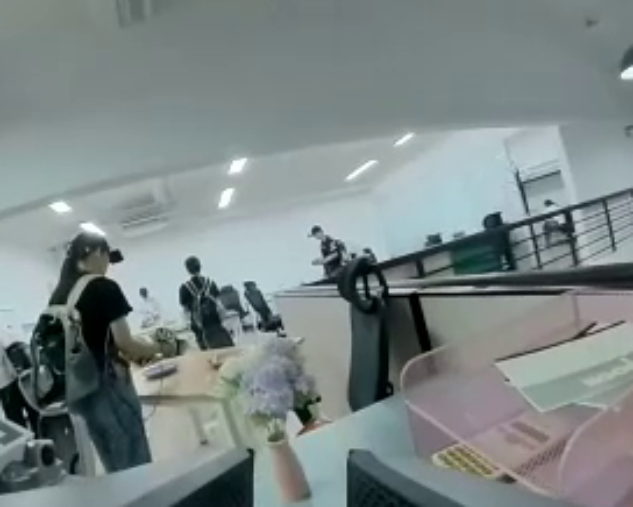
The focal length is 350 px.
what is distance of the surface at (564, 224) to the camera ~14.9 feet.
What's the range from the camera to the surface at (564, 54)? ~13.0 feet.
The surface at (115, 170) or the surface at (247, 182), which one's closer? The surface at (115, 170).
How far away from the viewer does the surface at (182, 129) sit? ~8.4 feet.
